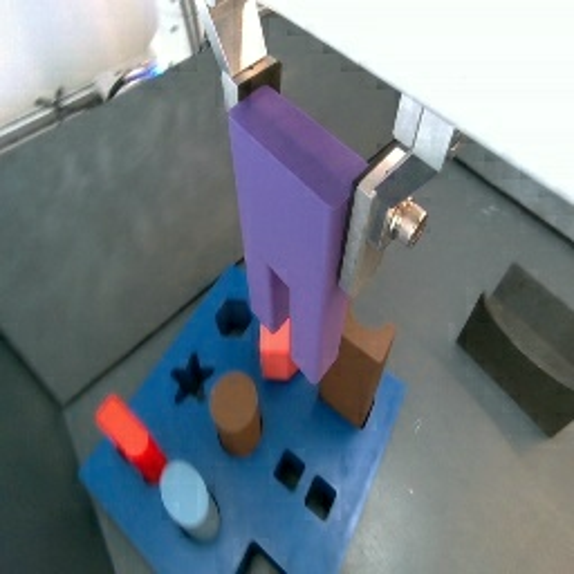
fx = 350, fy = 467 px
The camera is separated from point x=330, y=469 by 31.9 centimeters.
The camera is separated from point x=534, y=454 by 36.7 centimeters.
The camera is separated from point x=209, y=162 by 46.5 centimeters.
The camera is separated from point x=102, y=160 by 40.5 centimeters.
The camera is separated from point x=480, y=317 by 38.6 centimeters.
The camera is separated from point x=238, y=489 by 31.2 centimeters.
